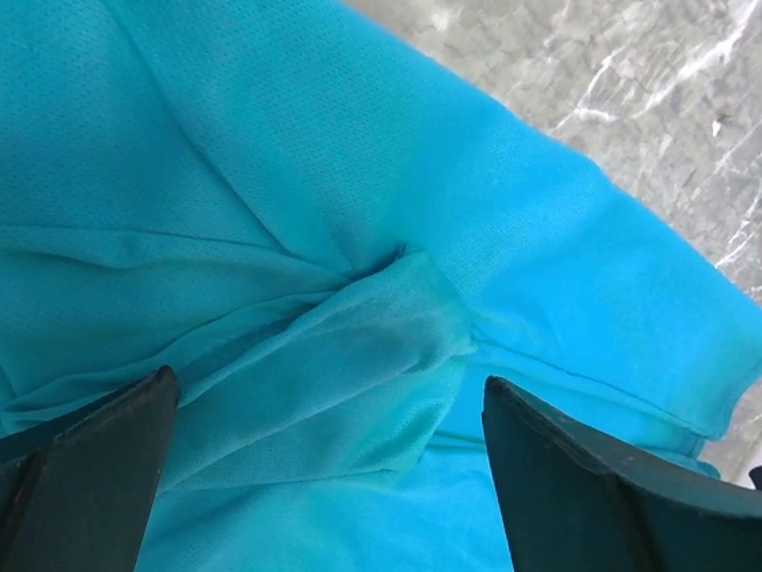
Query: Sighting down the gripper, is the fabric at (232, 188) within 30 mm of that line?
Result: Nope
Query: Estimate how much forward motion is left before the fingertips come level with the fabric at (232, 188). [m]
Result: 0.038 m
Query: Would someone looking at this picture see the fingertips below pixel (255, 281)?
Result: Yep
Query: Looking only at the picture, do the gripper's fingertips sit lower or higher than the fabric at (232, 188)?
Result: Lower
